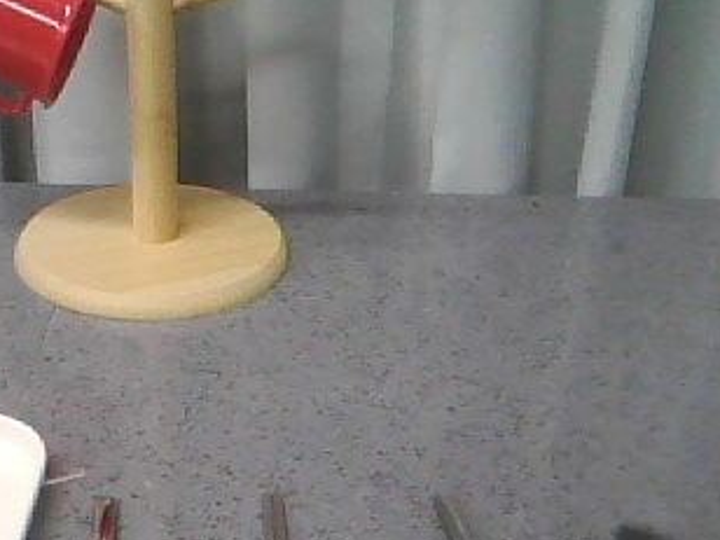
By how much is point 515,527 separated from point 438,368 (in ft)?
0.375

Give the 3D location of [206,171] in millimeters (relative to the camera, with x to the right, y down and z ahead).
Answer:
(-98, -63, 739)

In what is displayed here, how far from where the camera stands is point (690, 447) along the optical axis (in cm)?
50.3

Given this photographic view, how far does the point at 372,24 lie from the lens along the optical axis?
0.702 metres

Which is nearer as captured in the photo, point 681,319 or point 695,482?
point 695,482

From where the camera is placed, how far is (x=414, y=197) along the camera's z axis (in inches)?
28.47

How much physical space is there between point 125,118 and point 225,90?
66mm

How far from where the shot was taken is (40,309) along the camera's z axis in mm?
570

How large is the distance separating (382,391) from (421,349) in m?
0.044

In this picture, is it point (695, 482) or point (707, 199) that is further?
point (707, 199)

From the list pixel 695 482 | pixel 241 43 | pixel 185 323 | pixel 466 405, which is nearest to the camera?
pixel 695 482

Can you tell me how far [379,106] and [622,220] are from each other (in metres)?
0.160

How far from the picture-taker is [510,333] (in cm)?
58.1

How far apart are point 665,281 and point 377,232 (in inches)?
6.22

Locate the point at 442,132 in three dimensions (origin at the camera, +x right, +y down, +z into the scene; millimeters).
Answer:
(50, -84, 722)

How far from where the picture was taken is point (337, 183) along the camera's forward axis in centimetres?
74.1

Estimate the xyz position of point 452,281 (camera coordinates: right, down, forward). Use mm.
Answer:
(49, 7, 625)

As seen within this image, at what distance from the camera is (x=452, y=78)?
706 millimetres

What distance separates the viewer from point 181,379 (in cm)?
52.3

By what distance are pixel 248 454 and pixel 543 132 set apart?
0.345 meters

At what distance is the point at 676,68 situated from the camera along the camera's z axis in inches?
28.59

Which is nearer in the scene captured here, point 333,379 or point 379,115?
point 333,379

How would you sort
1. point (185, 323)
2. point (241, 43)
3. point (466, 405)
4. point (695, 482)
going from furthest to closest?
point (241, 43)
point (185, 323)
point (466, 405)
point (695, 482)
